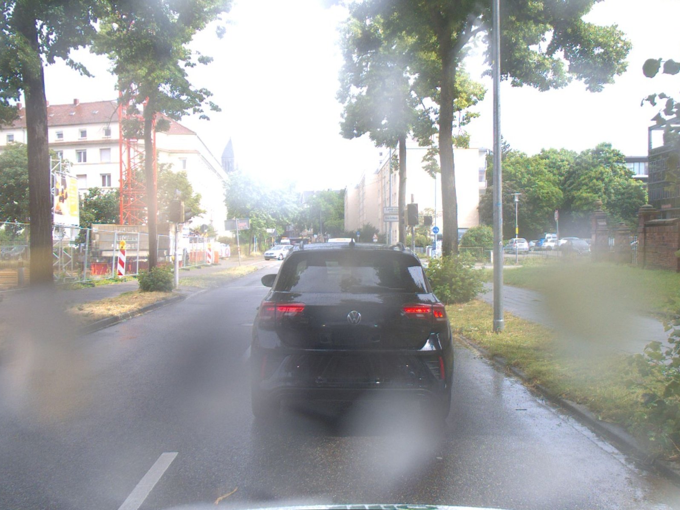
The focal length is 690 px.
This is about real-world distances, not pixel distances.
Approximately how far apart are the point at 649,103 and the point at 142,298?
51.5 feet

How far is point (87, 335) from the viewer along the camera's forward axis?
12.8 metres

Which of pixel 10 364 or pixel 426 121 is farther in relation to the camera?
pixel 426 121

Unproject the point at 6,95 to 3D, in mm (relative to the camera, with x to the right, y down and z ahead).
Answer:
(-5370, -2443, 11094)

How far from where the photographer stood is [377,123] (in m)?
29.8

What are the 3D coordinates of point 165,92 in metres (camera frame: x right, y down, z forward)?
(-5.38, -4.77, 21.16)

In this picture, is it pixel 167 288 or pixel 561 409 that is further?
pixel 167 288

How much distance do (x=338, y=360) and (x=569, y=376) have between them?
3529 millimetres

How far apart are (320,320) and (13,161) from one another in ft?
202

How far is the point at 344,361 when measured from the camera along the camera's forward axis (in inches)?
212

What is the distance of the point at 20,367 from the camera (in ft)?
33.6

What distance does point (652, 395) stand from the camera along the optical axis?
529 centimetres

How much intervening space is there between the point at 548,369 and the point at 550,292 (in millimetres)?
12262

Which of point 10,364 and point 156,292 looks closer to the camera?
point 10,364

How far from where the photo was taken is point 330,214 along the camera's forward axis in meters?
35.0

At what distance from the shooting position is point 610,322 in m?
12.8

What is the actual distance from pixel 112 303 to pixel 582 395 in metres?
13.4

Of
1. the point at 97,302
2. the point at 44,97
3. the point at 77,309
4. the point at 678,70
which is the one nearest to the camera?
the point at 678,70

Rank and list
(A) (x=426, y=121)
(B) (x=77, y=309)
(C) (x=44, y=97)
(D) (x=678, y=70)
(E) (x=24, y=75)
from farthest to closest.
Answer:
(A) (x=426, y=121) > (B) (x=77, y=309) > (C) (x=44, y=97) > (E) (x=24, y=75) > (D) (x=678, y=70)

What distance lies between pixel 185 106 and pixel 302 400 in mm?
14057

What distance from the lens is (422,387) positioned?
547 centimetres

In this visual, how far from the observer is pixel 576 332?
1147 centimetres

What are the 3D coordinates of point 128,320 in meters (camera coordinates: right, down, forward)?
(-4.71, 1.39, 15.32)
